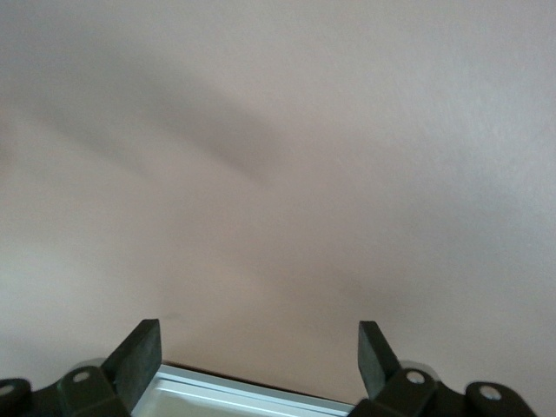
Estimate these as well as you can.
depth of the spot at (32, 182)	12.3 in
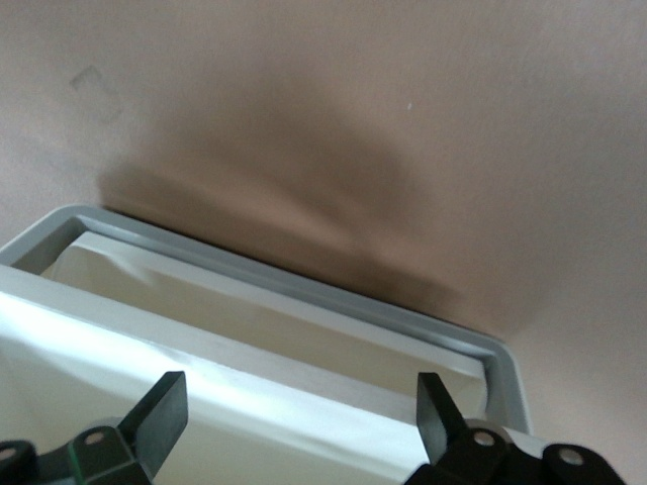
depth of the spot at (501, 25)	5.4 in
